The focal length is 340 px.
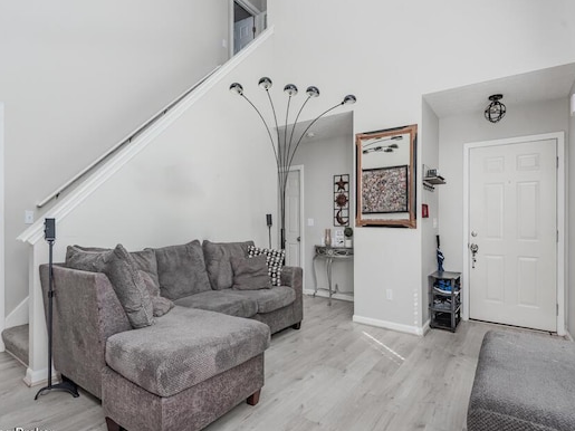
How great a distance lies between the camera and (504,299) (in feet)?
12.9

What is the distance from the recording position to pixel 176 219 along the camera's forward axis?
11.5ft

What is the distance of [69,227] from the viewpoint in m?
2.62

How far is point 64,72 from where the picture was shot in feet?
11.5

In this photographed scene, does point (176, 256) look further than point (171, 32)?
No

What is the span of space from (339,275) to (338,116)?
233cm

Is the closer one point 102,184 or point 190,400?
point 190,400

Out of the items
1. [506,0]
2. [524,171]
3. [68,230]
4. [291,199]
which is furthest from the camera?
[291,199]

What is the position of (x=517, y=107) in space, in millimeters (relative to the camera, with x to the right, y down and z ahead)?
(2566, -1204, 3840)

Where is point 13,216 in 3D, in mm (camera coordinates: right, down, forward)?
(-2574, 5, 3176)

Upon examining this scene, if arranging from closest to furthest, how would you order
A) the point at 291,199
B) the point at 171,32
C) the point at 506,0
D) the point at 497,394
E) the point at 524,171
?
the point at 497,394 → the point at 506,0 → the point at 524,171 → the point at 171,32 → the point at 291,199

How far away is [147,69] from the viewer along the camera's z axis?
431cm

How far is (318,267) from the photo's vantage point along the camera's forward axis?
539cm

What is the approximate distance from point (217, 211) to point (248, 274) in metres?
0.90

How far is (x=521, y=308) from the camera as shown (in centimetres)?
383

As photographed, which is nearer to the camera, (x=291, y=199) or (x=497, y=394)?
(x=497, y=394)

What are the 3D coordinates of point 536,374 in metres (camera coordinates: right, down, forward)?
(1.05, 0.67, 1.45)

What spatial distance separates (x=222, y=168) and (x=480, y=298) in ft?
11.2

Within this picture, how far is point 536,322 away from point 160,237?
13.4 ft

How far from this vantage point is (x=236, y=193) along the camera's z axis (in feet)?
13.6

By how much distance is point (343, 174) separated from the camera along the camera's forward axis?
16.9 feet

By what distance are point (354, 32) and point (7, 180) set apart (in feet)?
12.9

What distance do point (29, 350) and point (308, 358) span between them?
6.98ft
